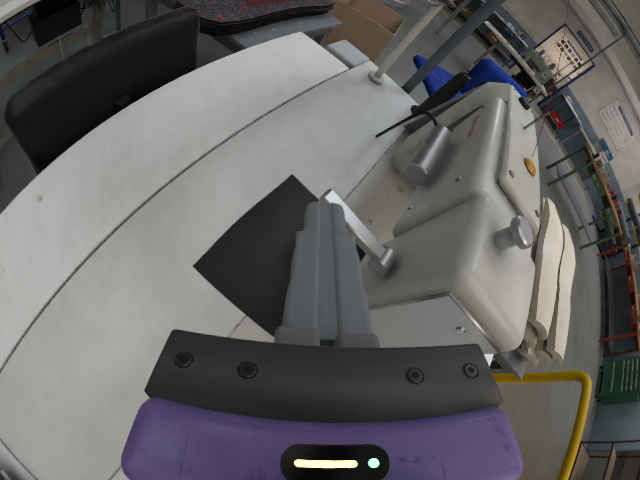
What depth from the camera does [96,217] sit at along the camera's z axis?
277mm

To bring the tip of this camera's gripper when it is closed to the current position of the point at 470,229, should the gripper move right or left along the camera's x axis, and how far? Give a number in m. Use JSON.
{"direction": "right", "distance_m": 0.095}

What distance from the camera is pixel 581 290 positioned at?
9.419 ft

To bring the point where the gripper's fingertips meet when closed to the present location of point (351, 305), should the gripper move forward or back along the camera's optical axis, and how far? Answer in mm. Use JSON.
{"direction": "back", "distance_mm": 79}

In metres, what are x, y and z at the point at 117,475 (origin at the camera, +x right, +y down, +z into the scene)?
(-0.246, 0.286, 0.187)

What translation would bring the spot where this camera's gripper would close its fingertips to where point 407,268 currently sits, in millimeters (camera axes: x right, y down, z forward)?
(62, 36, 30)

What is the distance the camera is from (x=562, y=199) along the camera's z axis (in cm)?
342.9

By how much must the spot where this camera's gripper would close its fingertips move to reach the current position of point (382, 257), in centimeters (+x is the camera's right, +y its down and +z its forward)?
(4.6, 2.9, 4.7)

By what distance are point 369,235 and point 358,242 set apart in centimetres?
1.0

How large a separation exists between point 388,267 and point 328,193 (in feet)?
0.24

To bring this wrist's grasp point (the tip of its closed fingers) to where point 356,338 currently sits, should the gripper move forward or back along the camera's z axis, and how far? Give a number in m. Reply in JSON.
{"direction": "back", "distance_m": 0.092}

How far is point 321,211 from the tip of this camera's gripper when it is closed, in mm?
16

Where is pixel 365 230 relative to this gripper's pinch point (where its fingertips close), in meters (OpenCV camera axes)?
(0.033, 0.008, 0.046)

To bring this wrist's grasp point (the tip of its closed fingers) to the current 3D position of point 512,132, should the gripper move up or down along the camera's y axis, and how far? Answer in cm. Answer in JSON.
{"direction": "up", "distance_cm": 10.3}

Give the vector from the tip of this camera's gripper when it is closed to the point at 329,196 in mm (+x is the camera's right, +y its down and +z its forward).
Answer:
(4, -17, 36)

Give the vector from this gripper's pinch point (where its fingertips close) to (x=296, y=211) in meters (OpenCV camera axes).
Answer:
(-0.036, -0.026, 0.232)

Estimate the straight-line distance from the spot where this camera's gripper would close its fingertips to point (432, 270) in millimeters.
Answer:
76

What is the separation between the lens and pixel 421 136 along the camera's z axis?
1.502 feet

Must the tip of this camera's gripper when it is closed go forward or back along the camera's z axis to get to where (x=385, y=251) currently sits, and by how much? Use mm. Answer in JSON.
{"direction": "forward", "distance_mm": 51}
